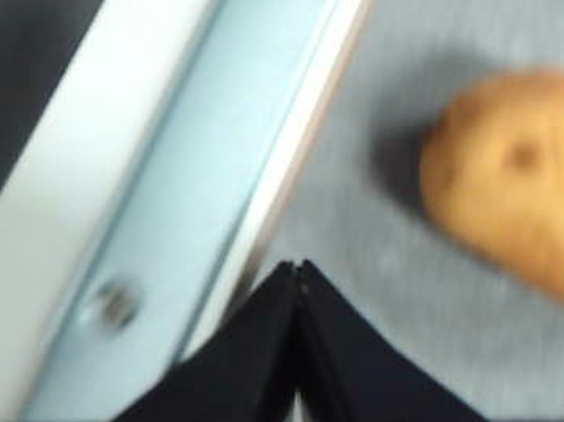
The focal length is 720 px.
(1) The potato on the left side of the tool? Return a boolean.
Solution: False
(2) Depth estimate for the potato, please. Report lengths in centimetres. No need to be exact. Just the number.
Solution: 19
